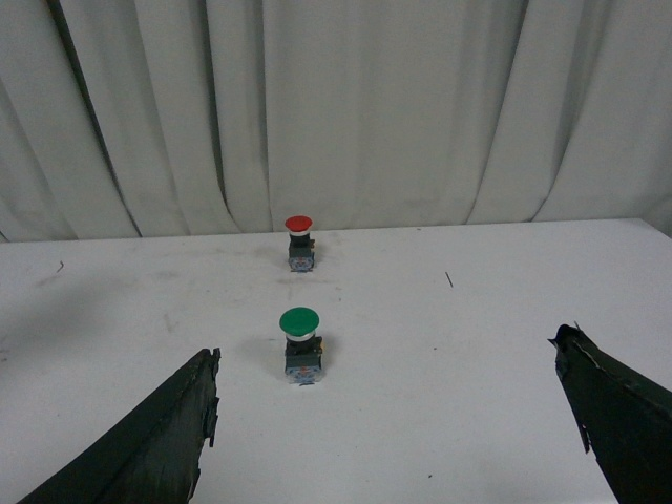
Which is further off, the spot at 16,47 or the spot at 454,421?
The spot at 16,47.

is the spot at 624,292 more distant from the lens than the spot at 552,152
No.

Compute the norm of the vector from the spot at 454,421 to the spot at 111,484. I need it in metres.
Approximately 0.373m.

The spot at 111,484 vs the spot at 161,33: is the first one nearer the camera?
Yes.

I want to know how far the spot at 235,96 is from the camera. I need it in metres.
Approximately 0.565m.

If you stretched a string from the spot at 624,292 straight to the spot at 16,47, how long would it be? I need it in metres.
Approximately 0.848m.

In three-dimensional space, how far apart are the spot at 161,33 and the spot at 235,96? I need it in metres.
Approximately 0.112m.

